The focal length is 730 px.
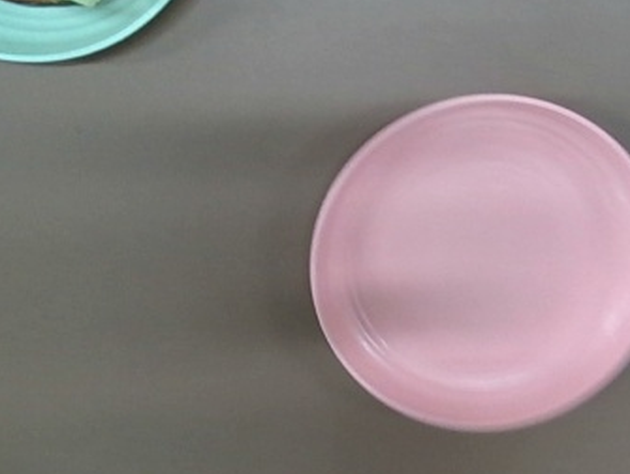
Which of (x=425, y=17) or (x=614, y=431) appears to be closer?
(x=425, y=17)

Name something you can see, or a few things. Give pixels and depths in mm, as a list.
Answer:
- pink plate (489, 260): 418 mm

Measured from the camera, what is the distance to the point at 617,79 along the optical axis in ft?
1.270

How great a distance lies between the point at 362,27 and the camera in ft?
1.286

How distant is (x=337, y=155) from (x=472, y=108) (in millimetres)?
81

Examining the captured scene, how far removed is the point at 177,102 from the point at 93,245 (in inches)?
3.88

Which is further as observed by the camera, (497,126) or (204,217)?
(204,217)

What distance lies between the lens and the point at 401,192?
0.407m

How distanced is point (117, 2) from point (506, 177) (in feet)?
0.734

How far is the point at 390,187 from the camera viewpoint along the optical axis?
15.90 inches

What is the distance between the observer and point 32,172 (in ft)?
1.412

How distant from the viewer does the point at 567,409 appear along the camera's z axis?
41.7 centimetres

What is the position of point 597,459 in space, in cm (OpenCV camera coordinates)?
(18.5, 14.7, 45.5)

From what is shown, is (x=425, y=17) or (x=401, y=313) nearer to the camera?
(x=425, y=17)

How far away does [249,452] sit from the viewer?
0.472m

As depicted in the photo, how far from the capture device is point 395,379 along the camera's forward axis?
43.1 cm

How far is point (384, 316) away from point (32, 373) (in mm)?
219

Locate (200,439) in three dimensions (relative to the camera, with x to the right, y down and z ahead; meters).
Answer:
(-0.072, 0.129, 0.472)
